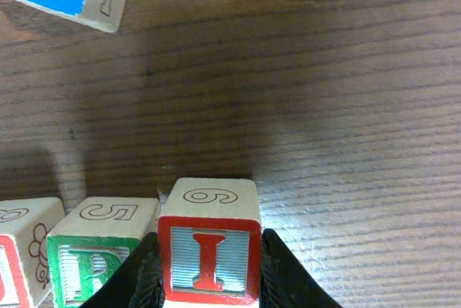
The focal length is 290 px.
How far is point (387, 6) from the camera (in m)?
0.099
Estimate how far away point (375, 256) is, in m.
0.120
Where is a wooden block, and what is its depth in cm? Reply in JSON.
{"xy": [211, 230], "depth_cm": 8.2}
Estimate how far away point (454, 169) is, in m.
0.110
